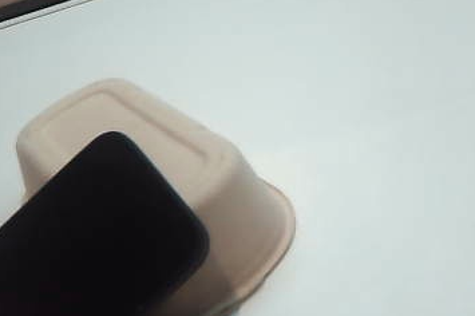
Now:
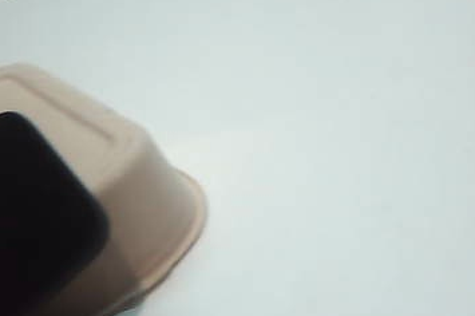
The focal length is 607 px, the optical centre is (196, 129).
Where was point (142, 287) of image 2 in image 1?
[237, 296]
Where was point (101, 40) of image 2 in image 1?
[182, 49]
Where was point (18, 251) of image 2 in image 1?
[126, 263]
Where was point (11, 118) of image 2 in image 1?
[115, 138]
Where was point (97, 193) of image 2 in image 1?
[196, 210]
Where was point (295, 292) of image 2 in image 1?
[386, 306]
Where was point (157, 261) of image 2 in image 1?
[250, 272]
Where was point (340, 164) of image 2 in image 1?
[428, 177]
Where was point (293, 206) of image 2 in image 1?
[381, 220]
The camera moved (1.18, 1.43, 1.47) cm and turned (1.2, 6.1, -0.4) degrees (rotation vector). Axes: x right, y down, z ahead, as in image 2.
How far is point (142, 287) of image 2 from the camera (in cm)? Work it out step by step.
Match in image 1: (237, 296)
Lens distortion: small
Corrected for the turn = (237, 296) rotated by (-1.2, -6.1, 0.4) degrees = (171, 310)
Parallax in x = 171 − 142 = 29 px
Pixels from centre = 171 − 196 = -25 px
Depth = (focal length × move right − pixels from centre × move ahead) / parallax = (607 × 1.18 − (-25) × 1.47) / 29 = (716.26 − (-36.75)) / 29 = 753.01 / 29 = 26.0 cm
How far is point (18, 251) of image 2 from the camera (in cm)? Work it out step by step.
Match in image 1: (126, 263)
Lens distortion: small
Corrected for the turn = (126, 263) rotated by (-1.2, -6.1, 0.4) degrees = (58, 278)
Parallax in x = 58 − 18 = 40 px
Pixels from centre = 58 − 196 = -138 px
Depth = (focal length × move right − pixels from centre × move ahead) / parallax = (607 × 1.18 − (-138) × 1.47) / 40 = (716.26 − (-202.86)) / 40 = 919.12 / 40 = 23.0 cm
